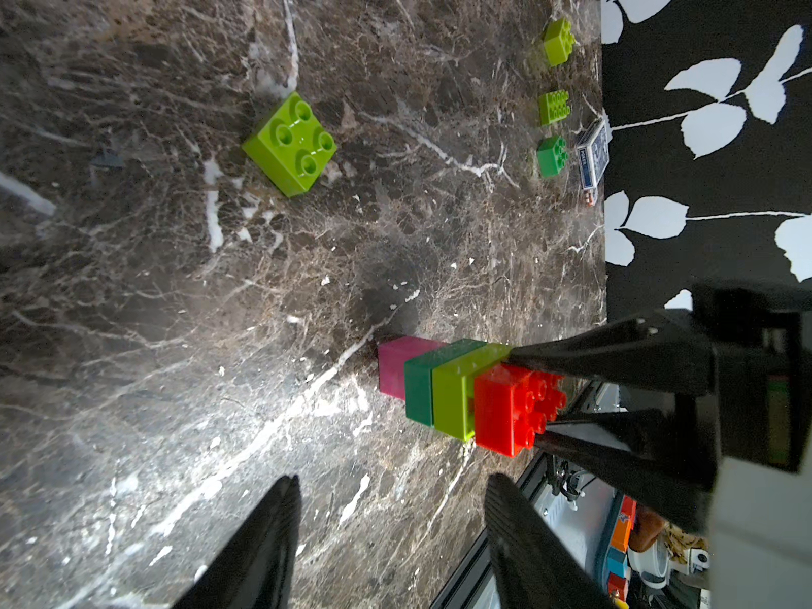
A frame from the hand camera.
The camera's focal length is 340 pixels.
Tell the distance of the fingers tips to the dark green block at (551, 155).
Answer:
41.2 cm
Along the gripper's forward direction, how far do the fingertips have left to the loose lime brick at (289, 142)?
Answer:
10.6 cm
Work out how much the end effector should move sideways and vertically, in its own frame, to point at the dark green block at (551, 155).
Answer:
right by 19.2 cm / up by 4.4 cm
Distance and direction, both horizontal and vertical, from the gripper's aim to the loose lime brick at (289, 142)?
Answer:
left by 4.5 cm / up by 7.6 cm
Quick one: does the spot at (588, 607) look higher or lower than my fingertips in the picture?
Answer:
lower
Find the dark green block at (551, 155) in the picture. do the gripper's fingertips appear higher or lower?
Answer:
lower
